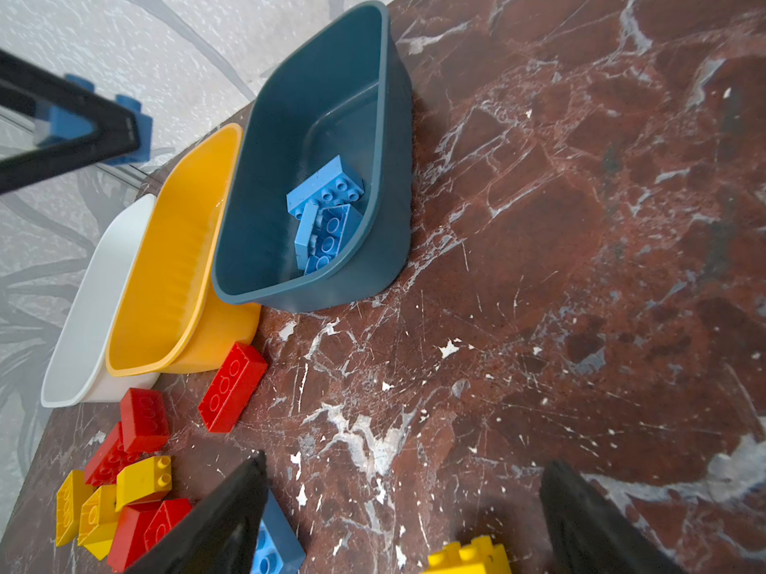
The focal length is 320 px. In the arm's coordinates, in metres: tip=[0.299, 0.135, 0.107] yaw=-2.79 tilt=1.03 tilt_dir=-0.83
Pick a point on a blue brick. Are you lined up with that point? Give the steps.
Blue brick: at (278, 551)
Spot straight below the gripper: (495, 464)
Error right in the image ≈ -0.137 m
Error up in the image ≈ -0.046 m
Image right, in the arm's axes = (cos(yaw), sin(yaw)) = (cos(-2.79), sin(-2.79)) = (-0.939, -0.344)
Image up, in the arm's axes = (-sin(yaw), cos(yaw)) = (0.344, -0.939)
Move = error right · image right + error up · image up = -0.137 · (-0.939, -0.344) + (-0.046) · (0.344, -0.939) = (0.113, 0.090) m
Target = tip + move = (0.299, 0.135) + (0.113, 0.090) = (0.412, 0.225) m
Distance to move = √(0.113² + 0.090²) = 0.144 m
Lined up (within 0.02 m)? 0.144 ≥ 0.02, so no
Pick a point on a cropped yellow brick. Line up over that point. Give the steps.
Cropped yellow brick: at (144, 479)
Spot straight below the gripper: (495, 464)
Error right in the image ≈ -0.317 m
Error up in the image ≈ -0.014 m
Image right, in the arm's axes = (cos(yaw), sin(yaw)) = (cos(-2.79), sin(-2.79)) = (-0.939, -0.344)
Image up, in the arm's axes = (-sin(yaw), cos(yaw)) = (0.344, -0.939)
Move = error right · image right + error up · image up = -0.317 · (-0.939, -0.344) + (-0.014) · (0.344, -0.939) = (0.293, 0.122) m
Target = tip + move = (0.299, 0.135) + (0.293, 0.122) = (0.592, 0.257) m
Distance to move = √(0.293² + 0.122²) = 0.317 m
Lined up before moving (within 0.02 m)? 0.317 ≥ 0.02, so no
